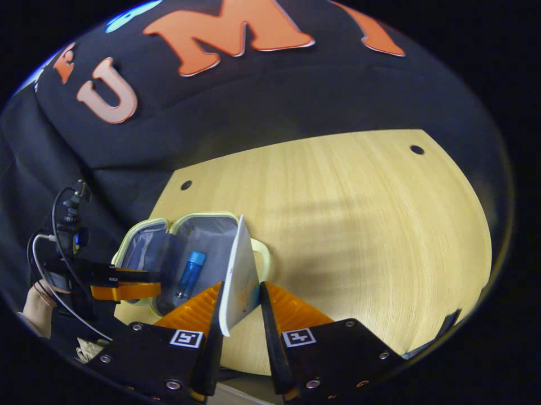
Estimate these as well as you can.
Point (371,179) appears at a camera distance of 443 millimeters.
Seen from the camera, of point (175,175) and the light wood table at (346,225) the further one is point (175,175).
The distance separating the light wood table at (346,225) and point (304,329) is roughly 357 millimeters.
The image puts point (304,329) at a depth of 66 millimeters.
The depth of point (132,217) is 778 millimeters.
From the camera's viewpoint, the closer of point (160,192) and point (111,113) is point (111,113).
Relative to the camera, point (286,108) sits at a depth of 483 millimeters.
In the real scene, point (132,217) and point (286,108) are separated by 960 millimeters, point to point.
